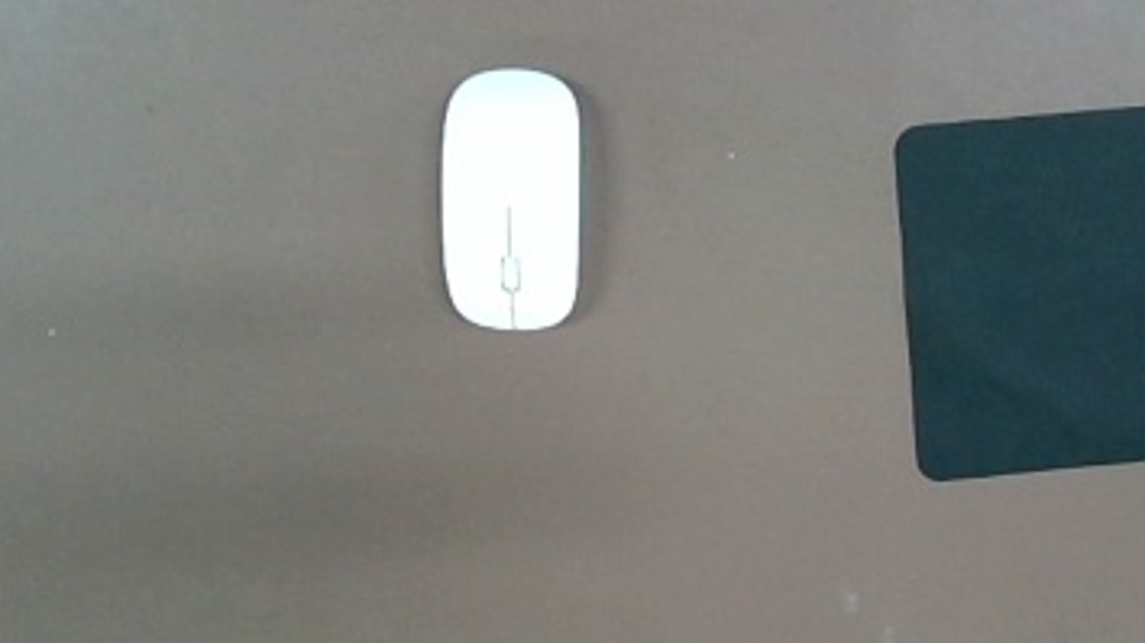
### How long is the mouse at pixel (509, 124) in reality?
Approximately 11.3 centimeters.

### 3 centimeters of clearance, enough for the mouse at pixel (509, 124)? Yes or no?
No.

